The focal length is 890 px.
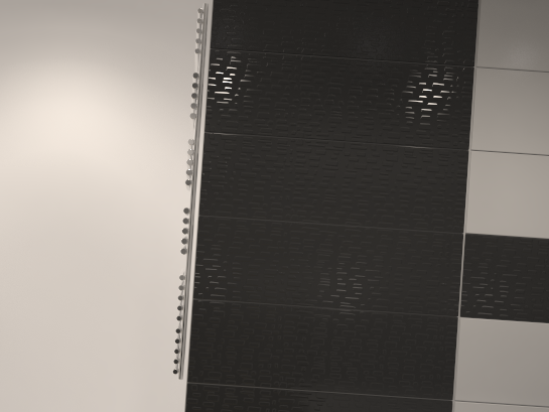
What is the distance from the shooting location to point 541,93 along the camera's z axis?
10.1 feet

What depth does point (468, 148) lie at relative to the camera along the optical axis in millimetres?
3059

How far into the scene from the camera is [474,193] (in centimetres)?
306

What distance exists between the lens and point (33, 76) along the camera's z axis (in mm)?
4110

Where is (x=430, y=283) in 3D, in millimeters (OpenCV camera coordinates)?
(519, 260, 3037)

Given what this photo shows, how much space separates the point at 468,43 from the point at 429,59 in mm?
143

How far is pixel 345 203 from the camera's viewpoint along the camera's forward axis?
3.02 meters

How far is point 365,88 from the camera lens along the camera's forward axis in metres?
3.03

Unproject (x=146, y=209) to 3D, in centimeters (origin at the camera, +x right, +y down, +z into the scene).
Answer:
(-60, 1, 414)

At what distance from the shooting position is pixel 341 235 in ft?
9.89

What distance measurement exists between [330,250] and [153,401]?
155 centimetres

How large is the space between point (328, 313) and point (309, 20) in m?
0.98

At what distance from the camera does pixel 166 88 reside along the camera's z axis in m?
4.16

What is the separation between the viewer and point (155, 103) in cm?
416

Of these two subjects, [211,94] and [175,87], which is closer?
[211,94]

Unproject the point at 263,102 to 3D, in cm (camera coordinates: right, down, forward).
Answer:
(-4, -35, 300)

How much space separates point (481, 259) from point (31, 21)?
235cm

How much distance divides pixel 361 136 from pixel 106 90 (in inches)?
62.0

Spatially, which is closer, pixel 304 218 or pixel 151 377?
pixel 304 218

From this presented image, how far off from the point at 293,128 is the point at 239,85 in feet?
0.76

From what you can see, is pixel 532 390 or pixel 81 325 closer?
pixel 532 390
